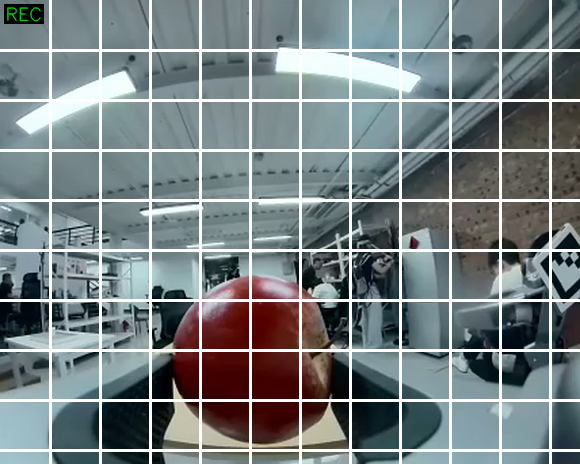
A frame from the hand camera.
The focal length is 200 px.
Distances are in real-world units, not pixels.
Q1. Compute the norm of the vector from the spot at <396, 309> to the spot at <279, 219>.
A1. Around 10.1 feet, point to point.

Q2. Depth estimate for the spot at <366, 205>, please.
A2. The depth is 14.4 feet.

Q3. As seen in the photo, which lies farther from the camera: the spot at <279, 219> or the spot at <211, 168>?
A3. The spot at <279, 219> is further.

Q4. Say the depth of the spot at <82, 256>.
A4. 8.1 feet.

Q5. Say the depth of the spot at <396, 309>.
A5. Close to 9.2 feet.

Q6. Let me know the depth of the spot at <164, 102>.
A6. Close to 5.3 feet.

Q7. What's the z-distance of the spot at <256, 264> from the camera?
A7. 17.5 feet or so.

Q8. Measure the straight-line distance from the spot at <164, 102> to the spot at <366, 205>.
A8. approx 13.1 feet

